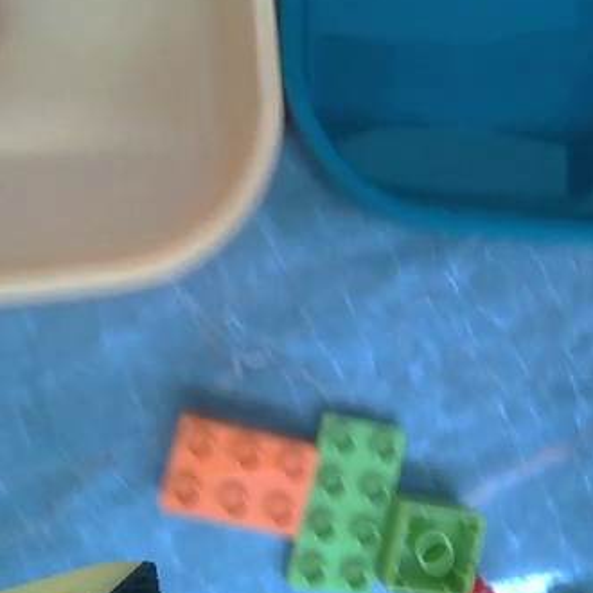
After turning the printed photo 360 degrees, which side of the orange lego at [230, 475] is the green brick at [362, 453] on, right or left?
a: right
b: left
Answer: a
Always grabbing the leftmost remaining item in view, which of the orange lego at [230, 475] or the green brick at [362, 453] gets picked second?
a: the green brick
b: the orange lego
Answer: a
